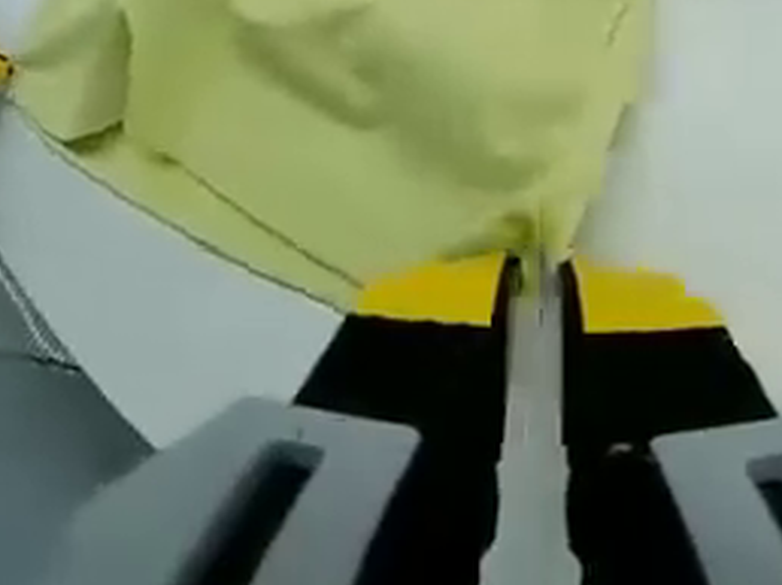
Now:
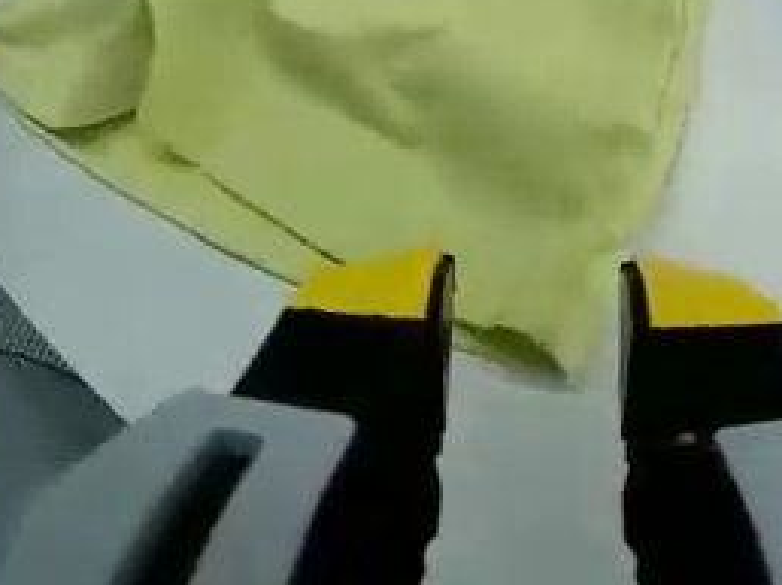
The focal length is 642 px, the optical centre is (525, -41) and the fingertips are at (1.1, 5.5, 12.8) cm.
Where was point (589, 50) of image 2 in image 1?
[537, 15]
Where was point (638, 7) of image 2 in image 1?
out of view
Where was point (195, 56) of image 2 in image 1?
[169, 57]
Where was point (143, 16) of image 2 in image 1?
[122, 24]
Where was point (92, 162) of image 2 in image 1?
[98, 170]
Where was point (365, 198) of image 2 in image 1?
[322, 183]
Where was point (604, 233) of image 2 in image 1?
[550, 202]
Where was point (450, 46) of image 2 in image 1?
[386, 22]
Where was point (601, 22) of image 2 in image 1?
out of view
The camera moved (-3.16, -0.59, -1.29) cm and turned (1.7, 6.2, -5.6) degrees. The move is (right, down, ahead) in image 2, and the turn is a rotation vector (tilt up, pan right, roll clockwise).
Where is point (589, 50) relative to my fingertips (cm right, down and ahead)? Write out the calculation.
Match in image 1: (537, 15)
Lens distortion: small
With the camera's turn undone = (537, 15) rotated by (-1.7, -6.2, 5.6) degrees = (461, 32)
Parallax in x = 461 − 589 = -128 px
Pixels from centre = 461 − 525 = -64 px
Depth = (focal length × move right − pixels from centre × move ahead) ÷ parallax = (642 × (-3.16) − (-64) × (-1.29)) ÷ (-128) = (-2028.72 − 82.56) ÷ (-128) = -2111.28 ÷ (-128) = 16.5 cm
Right of the camera = (x − centre x) × depth ÷ focal length = (589 − 525) × 16.5 ÷ 642 = 1.6 cm
Down from the camera = (y − centre y) × depth ÷ focal length = (50 − (-41)) × 16.5 ÷ 642 = 2.3 cm
Offset = (right, down, depth) − fingertips = (1.6, 2.3, 16.5) − (1.1, 5.5, 12.8) = (0.5, -3.2, 3.7) cm
Is that point where the fingertips would close? no
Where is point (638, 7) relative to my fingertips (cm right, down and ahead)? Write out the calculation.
Match in image 1: out of view, so can't triangulate
Estimated depth ≈ 16.5 cm
Right of the camera = (x − centre x) × depth ÷ focal length = (638 − 525) × 16.5 ÷ 642 = 2.9 cm
Down from the camera = (y − centre y) × depth ÷ focal length = (7 − (-41)) × 16.5 ÷ 642 = 1.2 cm
Offset = (right, down, depth) − fingertips = (2.9, 1.2, 16.5) − (1.1, 5.5, 12.8) = (1.8, -4.3, 3.7) cm
Is that point where the fingertips would close? no
